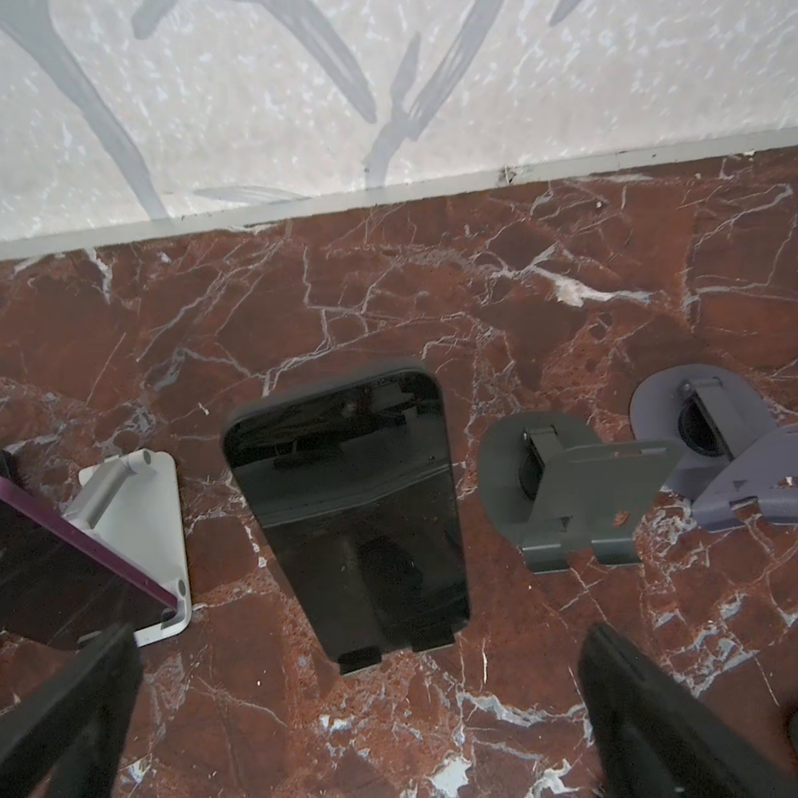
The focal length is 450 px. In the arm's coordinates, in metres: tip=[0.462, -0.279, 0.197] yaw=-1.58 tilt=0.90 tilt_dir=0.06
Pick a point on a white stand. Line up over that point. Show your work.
White stand: at (124, 508)
Spot straight below the gripper: (381, 637)
Gap right in the image ≈ -0.170 m
Gap up in the image ≈ 0.071 m
Image right, in the arm's axes = (cos(yaw), sin(yaw)) = (cos(-1.58), sin(-1.58)) = (-0.009, -1.000)
Image up, in the arm's axes = (-sin(yaw), cos(yaw)) = (1.000, -0.009)
Move = gap right × image right + gap up × image up = -0.170 × (-0.009, -1.000) + 0.071 × (1.000, -0.009) = (0.073, 0.169) m
New position = tip + move = (0.462, -0.279) + (0.073, 0.169) = (0.535, -0.110) m
Length of the move = √(0.073² + 0.169²) = 0.184 m
Lined up to begin with (within 0.02 m)? 0.184 ≥ 0.02, so no
